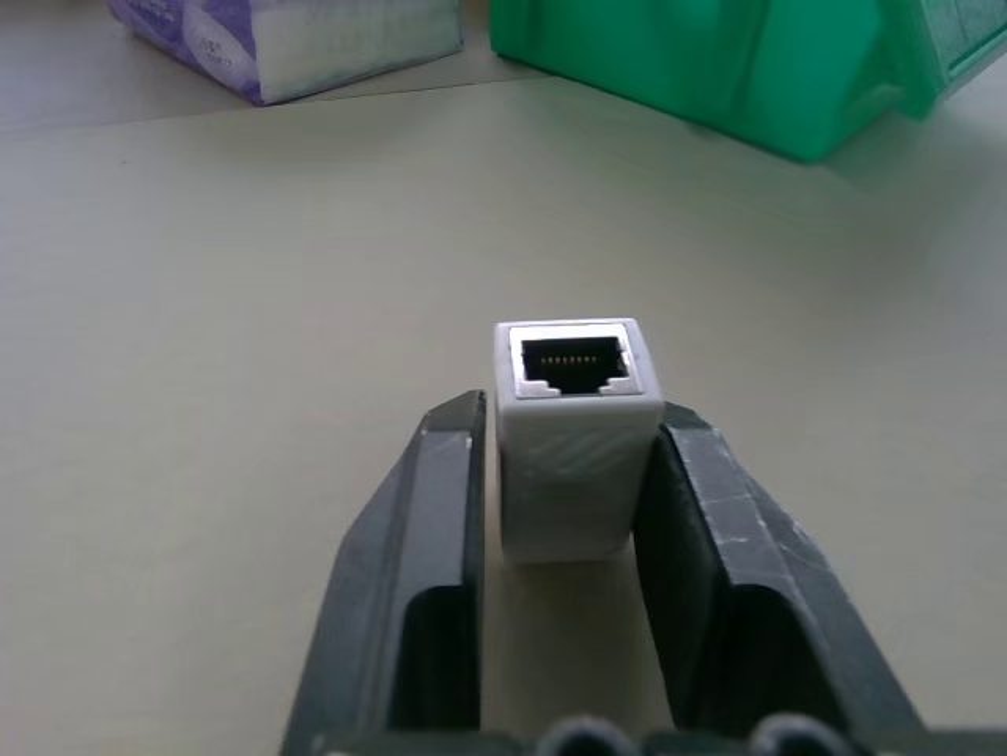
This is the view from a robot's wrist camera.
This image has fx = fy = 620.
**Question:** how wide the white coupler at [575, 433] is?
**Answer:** 19 mm

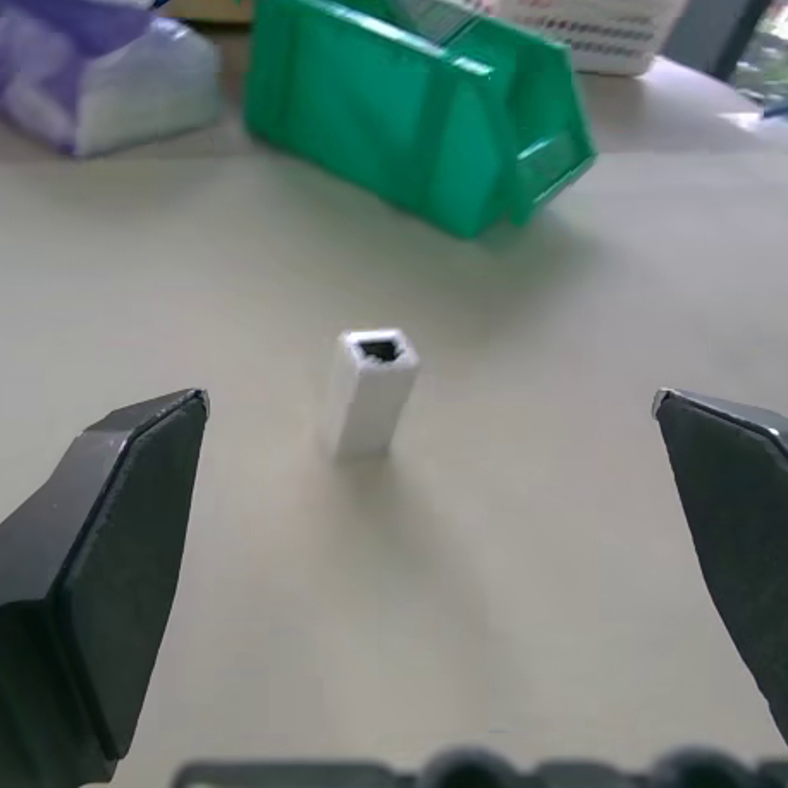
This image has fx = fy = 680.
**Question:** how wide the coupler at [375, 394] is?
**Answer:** 23 mm

